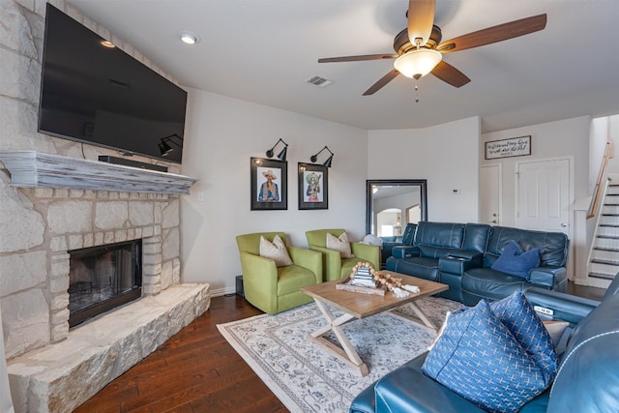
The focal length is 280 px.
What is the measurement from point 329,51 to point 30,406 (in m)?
3.20

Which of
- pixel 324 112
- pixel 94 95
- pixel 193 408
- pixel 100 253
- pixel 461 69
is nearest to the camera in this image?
pixel 193 408

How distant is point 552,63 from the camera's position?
2.73 metres

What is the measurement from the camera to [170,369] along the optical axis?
6.74 feet

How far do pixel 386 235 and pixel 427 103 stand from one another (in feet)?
8.04

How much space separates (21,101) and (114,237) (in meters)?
1.14

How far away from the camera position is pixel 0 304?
162 cm

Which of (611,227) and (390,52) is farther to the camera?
(611,227)

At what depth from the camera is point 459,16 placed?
2.05 metres

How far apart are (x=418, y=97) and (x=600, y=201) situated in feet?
13.2

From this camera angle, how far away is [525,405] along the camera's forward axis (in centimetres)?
100

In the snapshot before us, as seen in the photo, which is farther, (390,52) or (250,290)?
(250,290)

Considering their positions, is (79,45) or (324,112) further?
(324,112)

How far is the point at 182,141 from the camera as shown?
10.1 ft

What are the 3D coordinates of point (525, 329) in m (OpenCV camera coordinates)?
(0.84, 0.48, 1.07)

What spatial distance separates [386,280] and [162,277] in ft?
7.54

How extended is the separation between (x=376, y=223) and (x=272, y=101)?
291 centimetres

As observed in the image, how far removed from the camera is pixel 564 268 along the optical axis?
3035 millimetres

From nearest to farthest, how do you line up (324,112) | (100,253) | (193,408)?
(193,408) → (100,253) → (324,112)

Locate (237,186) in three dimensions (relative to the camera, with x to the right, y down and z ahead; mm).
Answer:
(-989, -279, 3799)

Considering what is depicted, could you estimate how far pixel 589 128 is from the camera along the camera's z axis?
14.3ft

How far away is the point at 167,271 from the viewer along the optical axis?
302 cm

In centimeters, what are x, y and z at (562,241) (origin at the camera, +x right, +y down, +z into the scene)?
(289, 40, 316)
